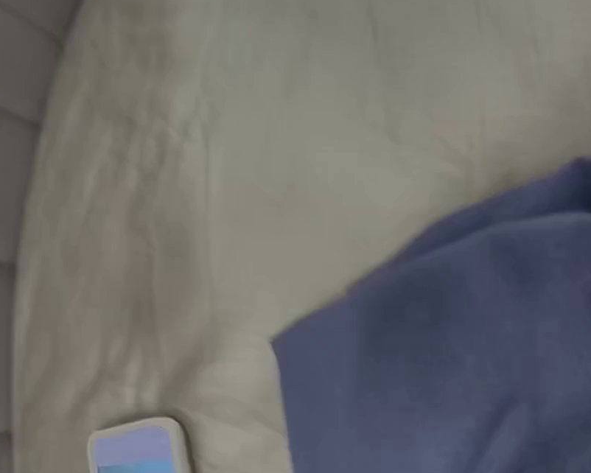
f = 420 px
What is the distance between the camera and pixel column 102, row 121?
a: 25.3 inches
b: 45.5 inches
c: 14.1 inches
c
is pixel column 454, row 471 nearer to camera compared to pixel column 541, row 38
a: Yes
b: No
a
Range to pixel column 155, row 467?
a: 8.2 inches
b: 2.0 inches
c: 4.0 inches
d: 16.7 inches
a
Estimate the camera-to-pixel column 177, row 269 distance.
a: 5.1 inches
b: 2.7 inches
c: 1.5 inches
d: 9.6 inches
d
